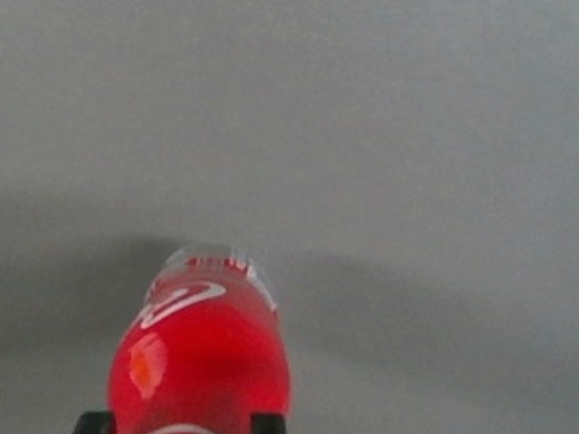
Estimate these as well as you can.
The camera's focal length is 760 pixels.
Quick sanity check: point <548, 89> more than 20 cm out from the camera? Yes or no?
Yes
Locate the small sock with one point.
I can't answer that: there isn't a small sock in the photo.
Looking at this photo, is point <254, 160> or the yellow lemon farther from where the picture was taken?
I don't see the yellow lemon anywhere in the frame.
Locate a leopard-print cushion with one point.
This image doesn't seem to have a leopard-print cushion in it.
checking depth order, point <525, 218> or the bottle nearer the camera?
Going with the bottle.
